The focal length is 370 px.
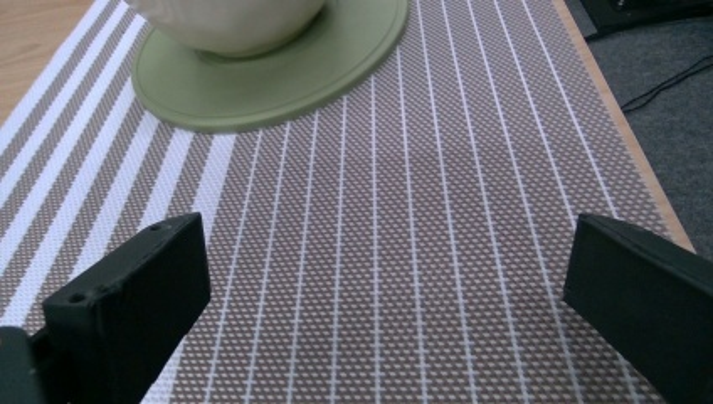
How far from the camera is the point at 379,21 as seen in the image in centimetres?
18.8

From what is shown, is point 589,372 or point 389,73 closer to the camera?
point 589,372

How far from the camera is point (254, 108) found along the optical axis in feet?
0.551

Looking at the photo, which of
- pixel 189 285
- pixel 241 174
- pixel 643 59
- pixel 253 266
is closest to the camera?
pixel 189 285

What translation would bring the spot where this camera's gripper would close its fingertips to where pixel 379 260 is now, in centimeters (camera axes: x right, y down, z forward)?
(-0.1, 1.3, 1.0)

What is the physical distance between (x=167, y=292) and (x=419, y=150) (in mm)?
103

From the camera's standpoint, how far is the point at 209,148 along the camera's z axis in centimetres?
16.7

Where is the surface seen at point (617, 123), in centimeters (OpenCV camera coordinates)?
(9.7, -2.9, 13.5)

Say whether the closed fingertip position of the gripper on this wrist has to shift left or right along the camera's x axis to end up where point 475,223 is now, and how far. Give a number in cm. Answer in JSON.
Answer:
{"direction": "right", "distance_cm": 3.2}

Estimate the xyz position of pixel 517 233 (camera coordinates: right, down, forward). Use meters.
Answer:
(0.053, 0.010, 0.119)

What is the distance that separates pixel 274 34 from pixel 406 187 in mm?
99

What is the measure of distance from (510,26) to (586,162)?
3.34 inches

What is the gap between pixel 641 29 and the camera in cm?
107.8

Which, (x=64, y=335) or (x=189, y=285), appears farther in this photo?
(x=189, y=285)

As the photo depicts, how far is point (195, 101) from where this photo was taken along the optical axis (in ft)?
0.587

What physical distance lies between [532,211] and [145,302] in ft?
0.372

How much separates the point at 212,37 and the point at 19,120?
13.9cm

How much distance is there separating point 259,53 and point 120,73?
96 millimetres

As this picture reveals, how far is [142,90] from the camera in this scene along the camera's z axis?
0.193 metres

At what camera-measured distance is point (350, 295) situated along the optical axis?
118 millimetres

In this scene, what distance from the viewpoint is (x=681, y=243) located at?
0.100 meters

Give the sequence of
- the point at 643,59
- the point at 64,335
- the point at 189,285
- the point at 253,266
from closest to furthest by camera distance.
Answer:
the point at 64,335
the point at 189,285
the point at 253,266
the point at 643,59

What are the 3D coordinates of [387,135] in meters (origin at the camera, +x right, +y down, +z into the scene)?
(0.013, -0.027, 0.151)

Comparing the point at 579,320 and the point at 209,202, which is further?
the point at 209,202

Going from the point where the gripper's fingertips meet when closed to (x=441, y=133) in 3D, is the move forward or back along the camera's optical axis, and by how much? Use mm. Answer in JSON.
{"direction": "forward", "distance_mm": 34}

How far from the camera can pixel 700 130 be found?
2.834 feet

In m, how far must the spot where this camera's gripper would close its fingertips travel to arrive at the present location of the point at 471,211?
0.034
